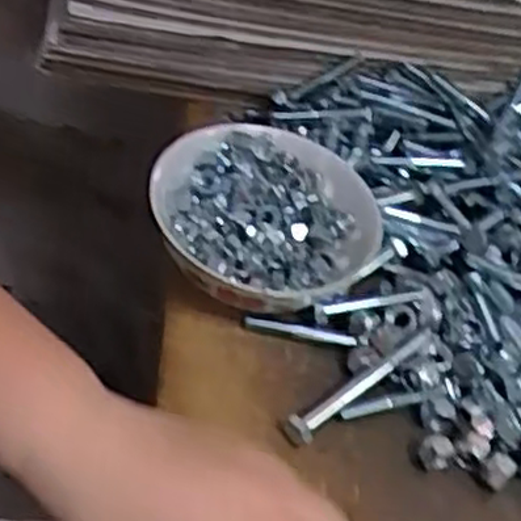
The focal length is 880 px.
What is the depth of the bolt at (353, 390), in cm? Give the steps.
Endpoints: (285, 437), (434, 337)
True size ≈ 9.8 cm
Size in pixels = √((434 − 285)² + (437 − 337)²) = 179 px
Depth = focal length × true size ÷ size in pixels = 880 × 9.8 ÷ 179 = 48.2 cm
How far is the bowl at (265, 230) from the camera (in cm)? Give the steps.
Endpoints: (152, 215), (382, 215)
True size ≈ 13.5 cm
Size in pixels = 382 − 152 = 230 px
Depth = focal length × true size ÷ size in pixels = 880 × 13.5 ÷ 230 = 51.7 cm
